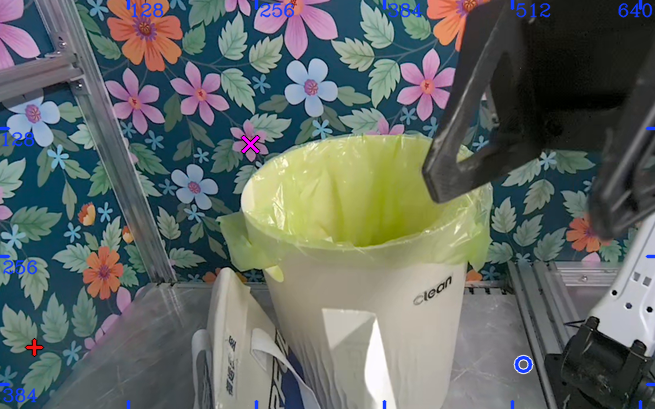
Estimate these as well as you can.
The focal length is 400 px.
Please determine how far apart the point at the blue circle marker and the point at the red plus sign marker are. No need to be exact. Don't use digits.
Seventy-two centimetres.

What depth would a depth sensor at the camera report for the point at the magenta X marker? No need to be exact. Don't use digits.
Seventy-two centimetres.

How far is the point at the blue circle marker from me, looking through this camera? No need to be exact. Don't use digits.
Fifty-six centimetres.

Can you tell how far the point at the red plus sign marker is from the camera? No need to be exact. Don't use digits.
Sixty-three centimetres.

